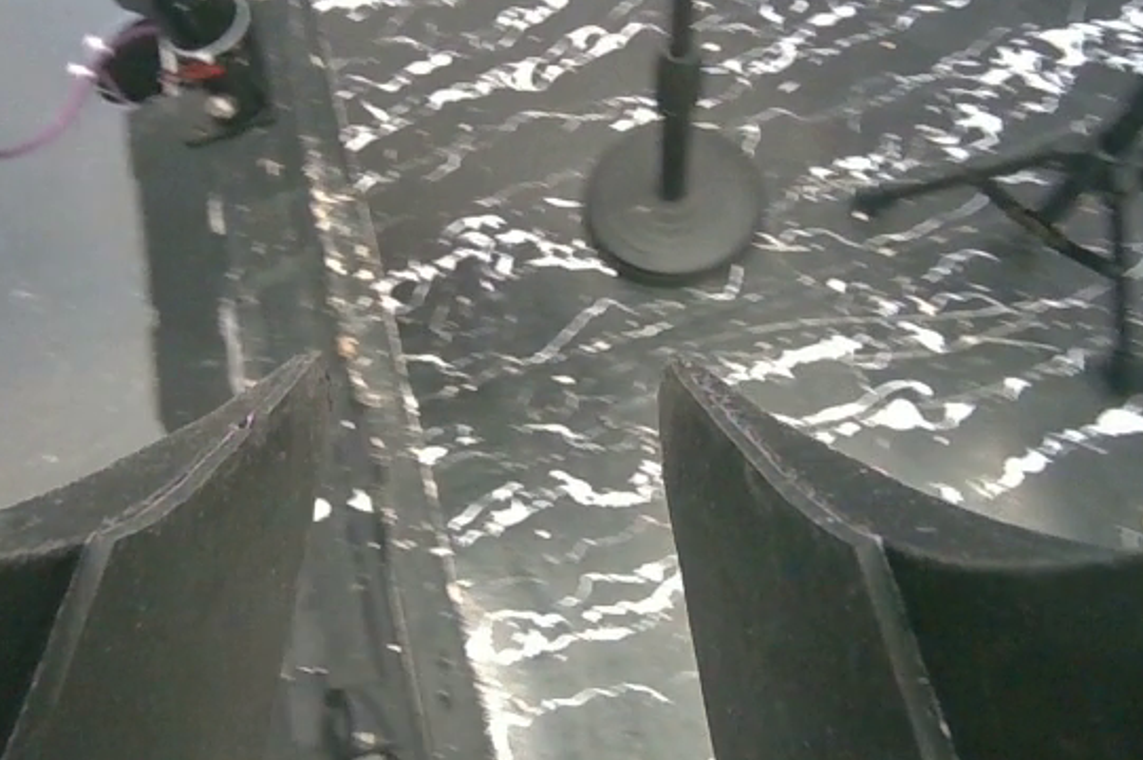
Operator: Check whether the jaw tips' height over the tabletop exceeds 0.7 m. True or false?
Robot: False.
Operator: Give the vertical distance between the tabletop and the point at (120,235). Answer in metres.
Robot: 0.000
